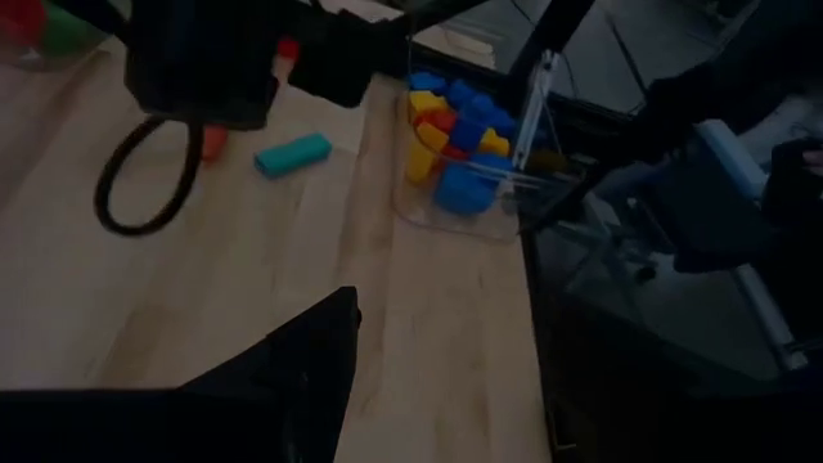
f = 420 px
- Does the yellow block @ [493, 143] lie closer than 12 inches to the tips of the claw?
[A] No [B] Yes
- [A] No
